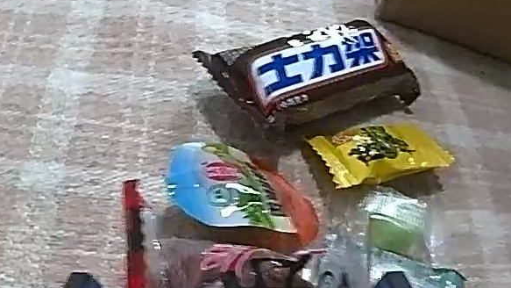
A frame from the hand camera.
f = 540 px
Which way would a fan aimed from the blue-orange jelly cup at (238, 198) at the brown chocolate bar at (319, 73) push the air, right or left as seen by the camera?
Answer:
Right.
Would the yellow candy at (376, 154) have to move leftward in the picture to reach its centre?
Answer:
Yes.
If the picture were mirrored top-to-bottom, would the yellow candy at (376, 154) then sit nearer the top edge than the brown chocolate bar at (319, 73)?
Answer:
Yes.
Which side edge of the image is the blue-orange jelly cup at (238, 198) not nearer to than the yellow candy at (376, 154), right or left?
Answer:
Right.
